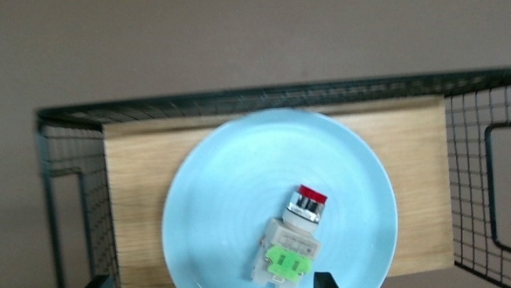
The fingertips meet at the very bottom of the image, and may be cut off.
which way to nudge the arm for the wooden board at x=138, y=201, left or right -> Left.
Operator question: is the red button on the right of the gripper? Return a boolean. -> True
How far does the camera sit from the plate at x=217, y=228 in inches? -> Roughly 11 inches.
what's the forward distance to the wooden board from the fingertips along the gripper's axis
Answer in inches. -> Roughly 4 inches.
